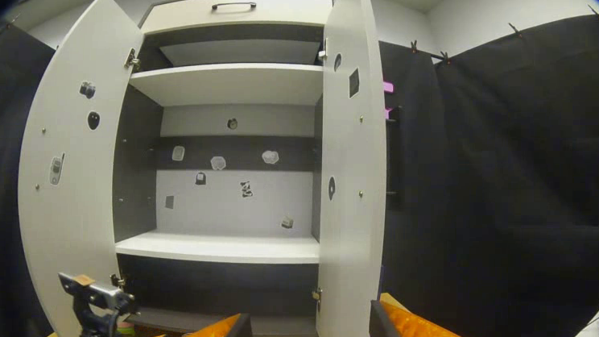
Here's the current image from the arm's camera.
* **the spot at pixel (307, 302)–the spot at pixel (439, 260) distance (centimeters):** 76.6
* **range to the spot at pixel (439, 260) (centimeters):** 105.6
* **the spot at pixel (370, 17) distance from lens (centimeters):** 31.2
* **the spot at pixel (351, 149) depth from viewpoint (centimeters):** 37.1
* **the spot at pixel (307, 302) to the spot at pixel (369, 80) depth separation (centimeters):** 38.2
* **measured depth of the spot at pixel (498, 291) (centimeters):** 74.4
